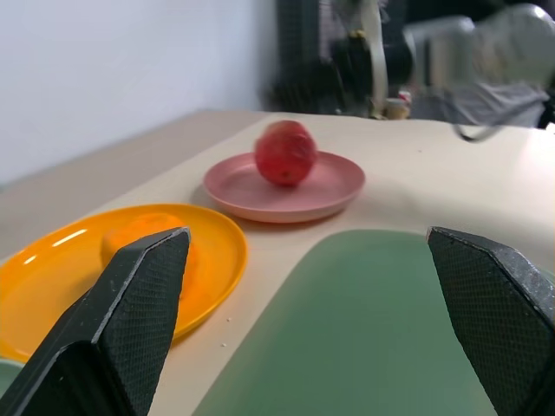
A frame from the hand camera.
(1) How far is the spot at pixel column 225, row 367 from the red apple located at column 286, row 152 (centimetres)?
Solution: I'd say 23.5 cm.
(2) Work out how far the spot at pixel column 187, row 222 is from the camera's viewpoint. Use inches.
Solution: The depth is 13.6 in.
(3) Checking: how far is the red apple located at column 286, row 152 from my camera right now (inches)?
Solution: About 14.8 in from the camera.
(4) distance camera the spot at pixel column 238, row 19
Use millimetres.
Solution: Roughly 942 mm.
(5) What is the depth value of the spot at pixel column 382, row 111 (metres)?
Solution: I'd say 0.319 m.
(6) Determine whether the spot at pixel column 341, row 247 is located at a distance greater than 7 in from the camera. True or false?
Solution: true
